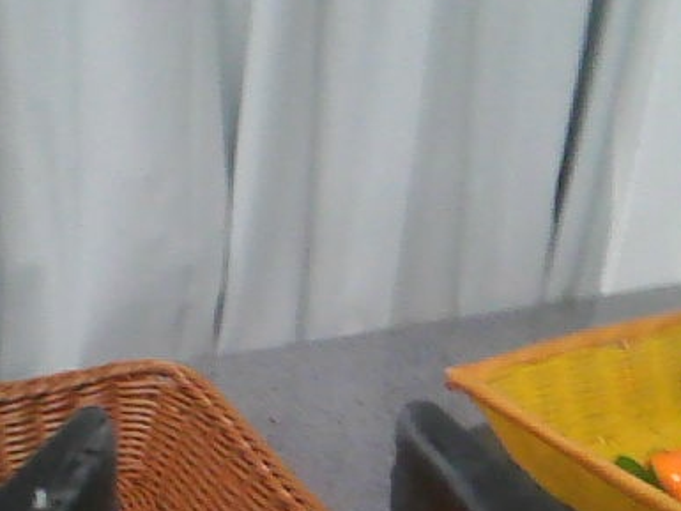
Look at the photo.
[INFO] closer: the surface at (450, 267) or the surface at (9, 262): the surface at (9, 262)
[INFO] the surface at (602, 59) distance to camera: 792 millimeters
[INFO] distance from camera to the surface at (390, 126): 701 millimeters
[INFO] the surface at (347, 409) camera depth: 620 millimeters
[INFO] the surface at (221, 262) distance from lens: 646 millimeters
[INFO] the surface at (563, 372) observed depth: 582 millimeters
